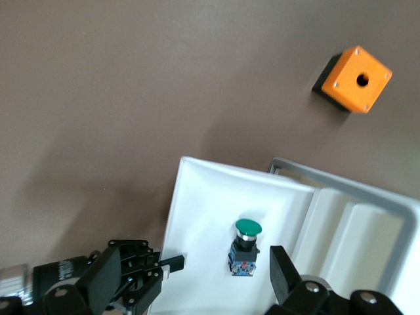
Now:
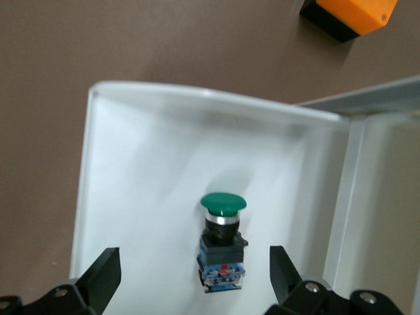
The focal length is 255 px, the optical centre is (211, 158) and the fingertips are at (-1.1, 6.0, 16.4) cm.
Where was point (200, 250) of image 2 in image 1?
[231, 251]
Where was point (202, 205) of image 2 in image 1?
[236, 227]
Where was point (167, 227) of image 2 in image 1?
[212, 235]
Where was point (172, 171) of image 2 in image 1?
[221, 207]
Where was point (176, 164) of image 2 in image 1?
[224, 203]
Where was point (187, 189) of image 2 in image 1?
[227, 215]
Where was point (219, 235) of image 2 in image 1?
[243, 245]
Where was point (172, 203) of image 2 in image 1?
[218, 222]
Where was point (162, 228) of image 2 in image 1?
[209, 235]
